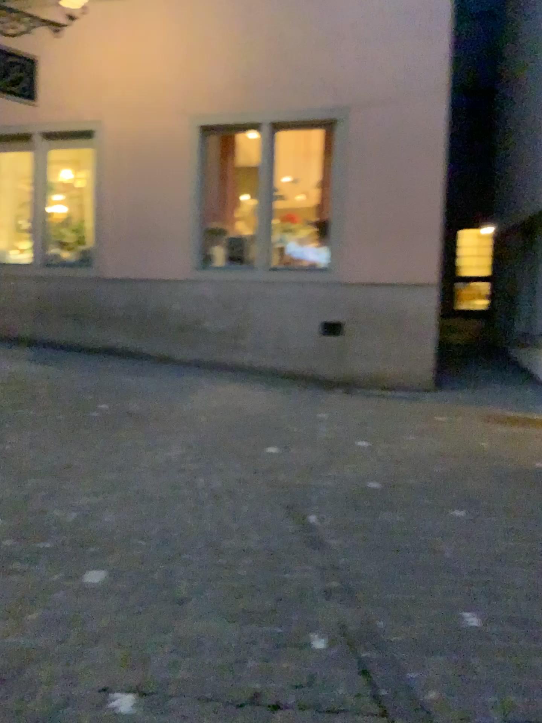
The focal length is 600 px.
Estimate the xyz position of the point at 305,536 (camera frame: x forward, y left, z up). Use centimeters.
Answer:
(311, -18, -94)

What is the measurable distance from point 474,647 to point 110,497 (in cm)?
204

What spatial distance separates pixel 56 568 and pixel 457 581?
1762mm

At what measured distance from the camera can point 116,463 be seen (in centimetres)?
398

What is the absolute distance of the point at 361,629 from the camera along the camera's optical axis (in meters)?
2.31

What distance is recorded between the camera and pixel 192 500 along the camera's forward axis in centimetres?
347

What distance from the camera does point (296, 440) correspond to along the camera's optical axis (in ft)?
16.0

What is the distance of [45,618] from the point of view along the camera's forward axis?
223cm

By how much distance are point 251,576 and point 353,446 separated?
2.24m

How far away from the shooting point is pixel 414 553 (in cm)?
297

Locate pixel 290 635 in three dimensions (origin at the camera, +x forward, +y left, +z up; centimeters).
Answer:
(224, -8, -105)

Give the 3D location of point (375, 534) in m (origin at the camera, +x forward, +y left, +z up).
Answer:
(3.18, -0.56, -0.95)

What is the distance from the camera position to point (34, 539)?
283cm

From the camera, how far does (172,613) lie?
2.32 metres

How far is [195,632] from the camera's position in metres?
2.20

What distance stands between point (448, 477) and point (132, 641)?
8.58 feet
